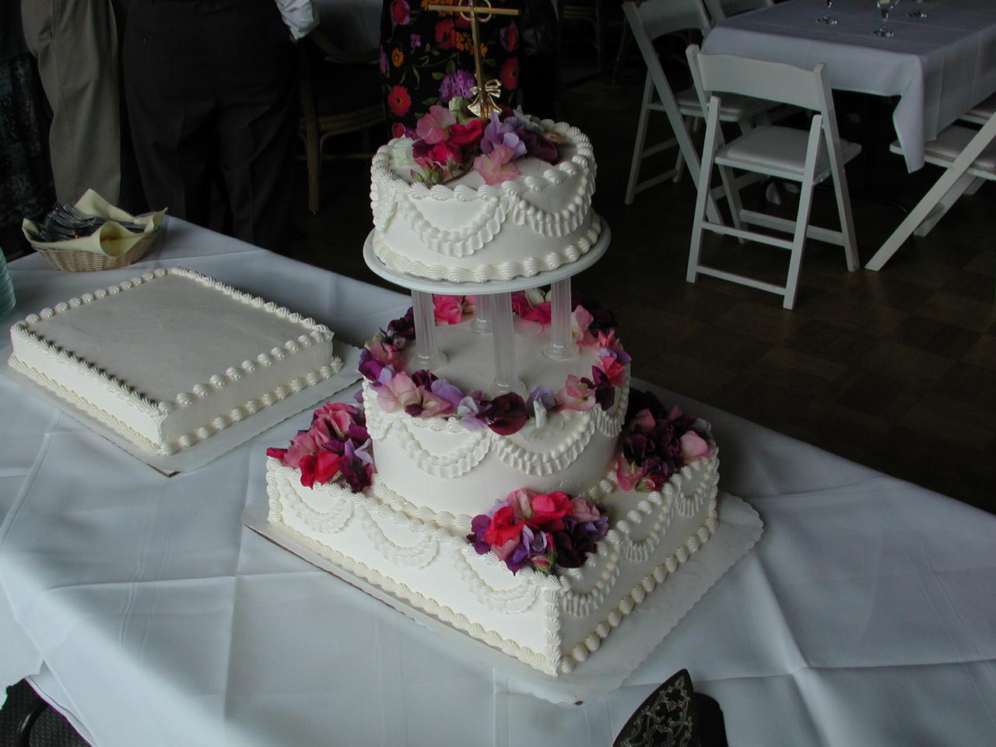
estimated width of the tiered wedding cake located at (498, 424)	0.41 metres.
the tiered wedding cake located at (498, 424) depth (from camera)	1.25 metres.
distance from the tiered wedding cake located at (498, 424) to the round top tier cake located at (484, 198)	0.20 metres.
